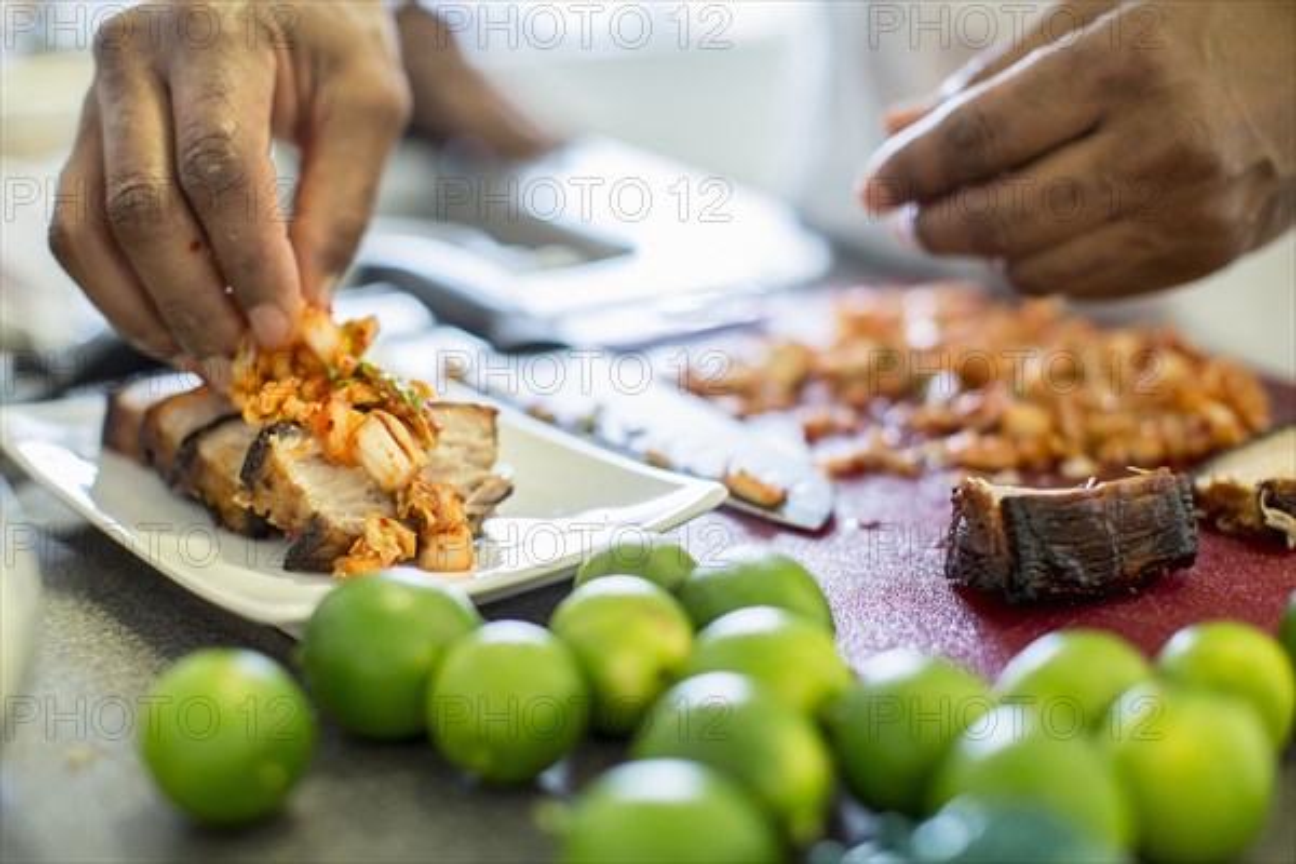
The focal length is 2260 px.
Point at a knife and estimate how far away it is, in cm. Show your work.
Location: (629, 417)
Opposite edges: (379, 344), (832, 495)
Apparent size = √((832 - 379)² + (495 - 344)²) = 478 px
Physical size ≈ 16.2 cm
Distance from the camera = focal length · physical size / apparent size = 2260 · 16.2 / 478 = 76.6 cm
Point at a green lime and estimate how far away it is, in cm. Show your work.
Location: (746, 746)
Opposite edges: (662, 696), (830, 798)
Apparent size = √((830 - 662)² + (798 - 696)²) = 197 px
Physical size ≈ 4.3 cm
Distance from the camera = focal length · physical size / apparent size = 2260 · 4.3 / 197 = 49.3 cm
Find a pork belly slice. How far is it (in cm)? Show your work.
Location: (351, 489)
Opposite edges: (243, 502), (493, 459)
Apparent size = √((493 - 243)² + (502 - 459)²) = 254 px
Physical size ≈ 7.2 cm
Distance from the camera = focal length · physical size / apparent size = 2260 · 7.2 / 254 = 64.1 cm
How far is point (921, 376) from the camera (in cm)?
84.6
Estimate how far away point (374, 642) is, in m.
0.541
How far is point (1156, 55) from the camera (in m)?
0.728
